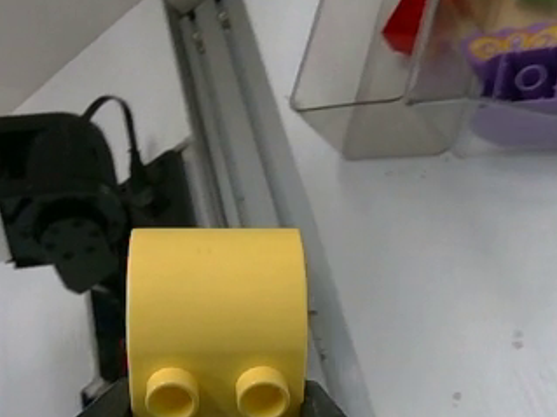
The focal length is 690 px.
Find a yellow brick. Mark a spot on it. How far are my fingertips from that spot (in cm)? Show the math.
Where the fingertips would meet: pixel (218, 395), depth ≈ 14.9 cm
Yellow brick: pixel (217, 316), depth ≈ 11.8 cm
Ahead = object depth − fingertip depth = 11.8 − 14.9 = -3.1 cm
Right of the fingertips ≈ 0.1 cm
Down from the fingertips ≈ -1.8 cm
Total distance = √(ahead² + right² + down²) = √((-3.1)² + 0.1² + (-1.8)²) = 3.6 cm
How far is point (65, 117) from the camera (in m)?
0.397
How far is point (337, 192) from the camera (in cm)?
43.4
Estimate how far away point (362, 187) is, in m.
0.423
